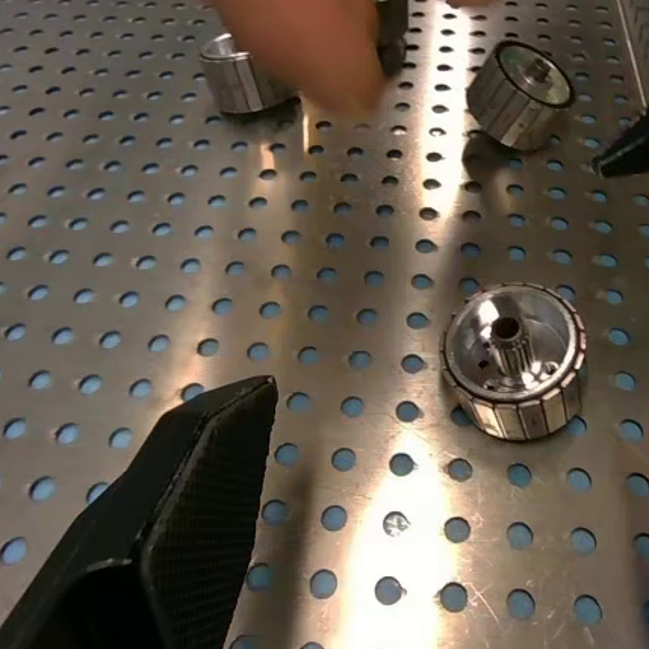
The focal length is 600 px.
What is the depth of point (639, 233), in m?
0.199
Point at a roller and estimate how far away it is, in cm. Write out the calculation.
Location: (515, 359)
Endpoints: (513, 285), (513, 440)
Size in pixels = 440 - 285 = 155 px
Real size ~ 4.1 cm
Depth = focal length * real size / size in pixels = 600 * 4.1 / 155 = 15.9 cm
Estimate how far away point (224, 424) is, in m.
0.082
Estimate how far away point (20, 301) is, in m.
0.187
